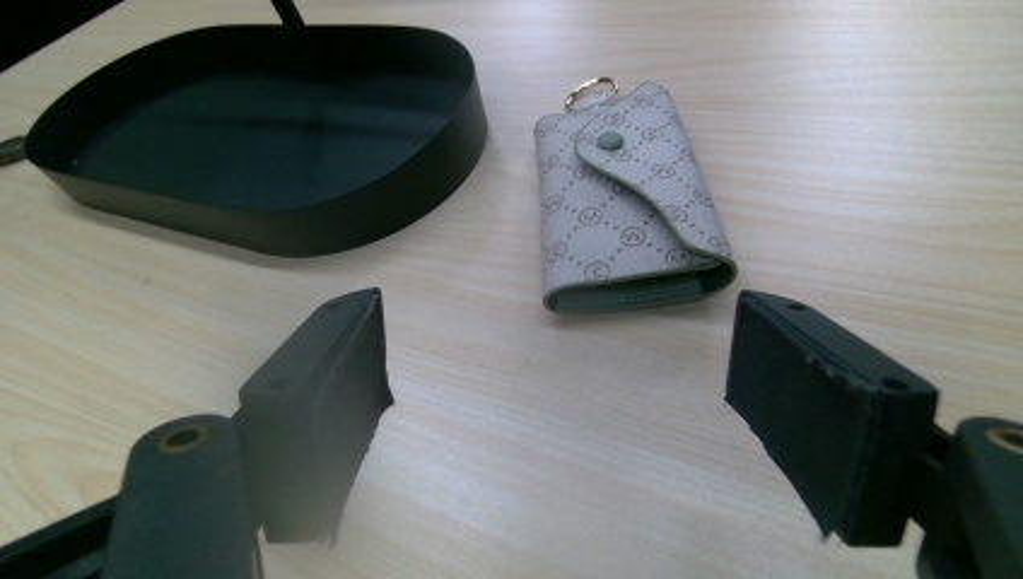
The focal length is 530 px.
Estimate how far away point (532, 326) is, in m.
0.192
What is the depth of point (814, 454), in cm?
7.6
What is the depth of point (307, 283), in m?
0.228
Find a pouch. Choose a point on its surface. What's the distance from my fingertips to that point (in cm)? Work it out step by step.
Where the fingertips would meet: at (552, 319), depth ≈ 11.2 cm
Pouch: at (628, 191), depth ≈ 19.3 cm
Ahead = object depth − fingertip depth = 19.3 − 11.2 = 8.1 cm
Right of the fingertips ≈ 3.4 cm
Down from the fingertips ≈ -4.2 cm
Straight-line distance = √(ahead² + right² + down²) = √(8.1² + 3.4² + (-4.2)²) = 9.7 cm
